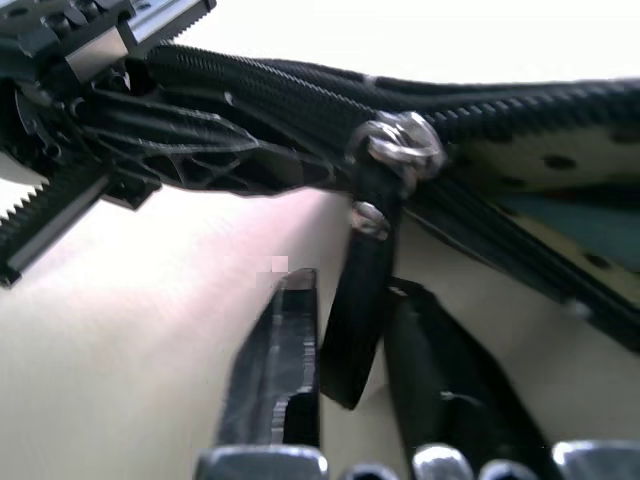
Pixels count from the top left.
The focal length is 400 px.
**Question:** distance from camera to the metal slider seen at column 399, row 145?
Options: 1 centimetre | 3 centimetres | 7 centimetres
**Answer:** 7 centimetres

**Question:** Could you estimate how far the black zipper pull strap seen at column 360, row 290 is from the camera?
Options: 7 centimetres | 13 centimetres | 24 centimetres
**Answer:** 7 centimetres

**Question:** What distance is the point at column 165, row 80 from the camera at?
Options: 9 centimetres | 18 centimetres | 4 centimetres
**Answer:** 9 centimetres

